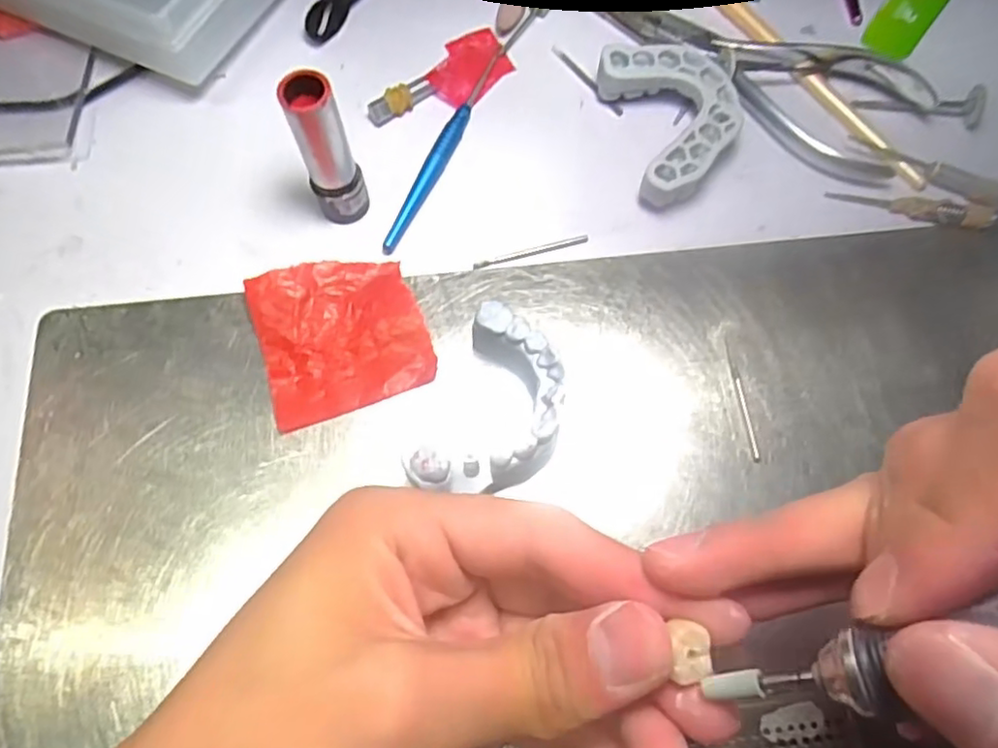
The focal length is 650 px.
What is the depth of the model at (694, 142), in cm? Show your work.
Edges: (664, 43), (664, 208)
True size ≈ 6.4 cm
Size in pixels = 208 - 43 = 165 px
Depth = focal length × true size / size in pixels = 650 × 6.4 / 165 = 25.2 cm
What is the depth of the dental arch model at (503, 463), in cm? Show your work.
Edges: (511, 307), (420, 488)
True size ≈ 6.5 cm
Size in pixels = √((511 - 420)² + (488 - 307)²) = 203 px
Depth = focal length × true size / size in pixels = 650 × 6.5 / 203 = 20.8 cm
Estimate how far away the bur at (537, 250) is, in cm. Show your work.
Edges: (472, 267), (588, 237)
True size ≈ 4.5 cm
Size in pixels = √((588 - 472)² + (267 - 237)²) = 120 px
Depth = focal length × true size / size in pixels = 650 × 4.5 / 120 = 24.4 cm
